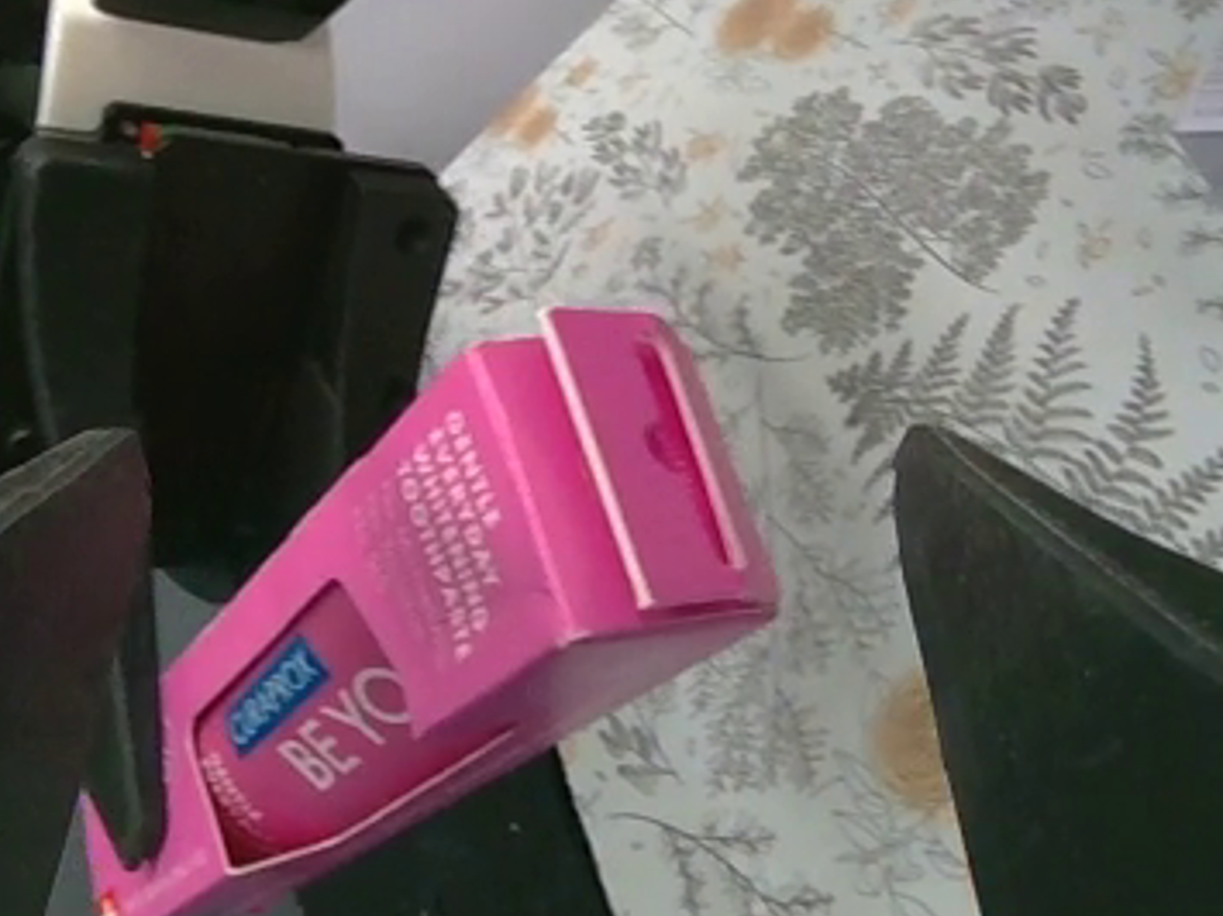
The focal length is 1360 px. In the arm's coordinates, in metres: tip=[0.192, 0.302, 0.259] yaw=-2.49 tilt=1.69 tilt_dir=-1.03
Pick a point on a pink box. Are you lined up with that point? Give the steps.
Pink box: at (546, 545)
Going straight down, the gripper lands at: (515, 460)
Error right in the image: about 0.001 m
Error up in the image: about -0.011 m
Image right, in the arm's axes = (cos(yaw), sin(yaw)) = (cos(-2.49), sin(-2.49)) = (-0.795, -0.606)
Image up, in the arm's axes = (-sin(yaw), cos(yaw)) = (0.606, -0.795)
Move = error right * image right + error up * image up = 0.001 * (-0.795, -0.606) + (-0.011) * (0.606, -0.795) = (-0.007, 0.008) m
New position = tip + move = (0.192, 0.302) + (-0.007, 0.008) = (0.185, 0.310) m
Length of the move = sqrt((-0.007)^2 + 0.008^2) = 0.011 m
Lined up (within 0.02 m)? 0.011 < 0.02, so yes
